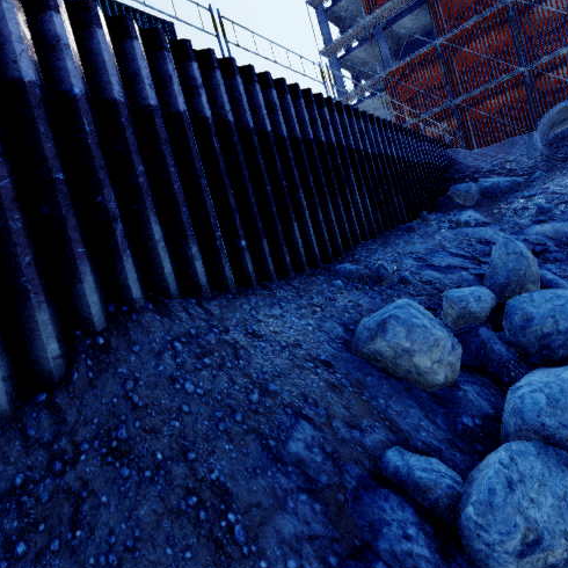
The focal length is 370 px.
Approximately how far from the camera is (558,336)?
5.27 meters

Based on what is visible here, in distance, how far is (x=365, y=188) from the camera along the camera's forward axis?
1004 centimetres

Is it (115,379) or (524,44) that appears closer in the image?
(115,379)

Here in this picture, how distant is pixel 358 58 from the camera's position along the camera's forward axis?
102ft

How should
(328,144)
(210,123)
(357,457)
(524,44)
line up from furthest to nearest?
(524,44) → (328,144) → (210,123) → (357,457)

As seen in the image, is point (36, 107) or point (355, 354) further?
point (355, 354)

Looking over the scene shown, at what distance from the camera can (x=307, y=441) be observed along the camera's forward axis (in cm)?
349

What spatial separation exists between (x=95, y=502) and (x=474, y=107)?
28.0 metres

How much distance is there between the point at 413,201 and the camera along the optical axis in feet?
42.0

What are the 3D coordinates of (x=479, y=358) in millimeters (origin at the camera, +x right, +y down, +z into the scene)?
(2715, 1043, 5238)

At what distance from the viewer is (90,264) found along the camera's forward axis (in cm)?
397

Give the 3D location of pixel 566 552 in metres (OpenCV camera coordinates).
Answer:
(2.08, 1.98, 2.78)

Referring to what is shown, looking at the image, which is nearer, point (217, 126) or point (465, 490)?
point (465, 490)

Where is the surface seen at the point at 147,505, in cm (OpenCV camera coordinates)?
(-105, 170, 281)

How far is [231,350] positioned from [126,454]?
1.49 metres

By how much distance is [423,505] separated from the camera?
10.6ft

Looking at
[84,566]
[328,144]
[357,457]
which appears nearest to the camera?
[84,566]

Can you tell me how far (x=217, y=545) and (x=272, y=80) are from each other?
7803 millimetres

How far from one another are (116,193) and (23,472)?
3009 mm

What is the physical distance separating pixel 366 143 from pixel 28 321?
31.0 feet

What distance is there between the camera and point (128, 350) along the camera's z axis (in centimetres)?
384

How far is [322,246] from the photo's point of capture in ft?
25.4

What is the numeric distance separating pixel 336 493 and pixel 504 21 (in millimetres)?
28385
